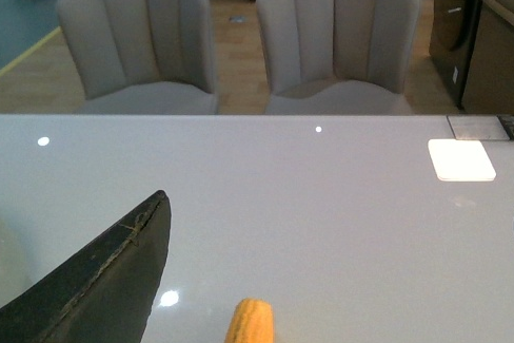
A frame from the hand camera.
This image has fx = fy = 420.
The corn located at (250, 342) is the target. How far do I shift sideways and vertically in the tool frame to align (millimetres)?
58 millimetres left, then 279 millimetres down.
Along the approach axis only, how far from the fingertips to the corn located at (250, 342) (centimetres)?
Approximately 13.7 centimetres.
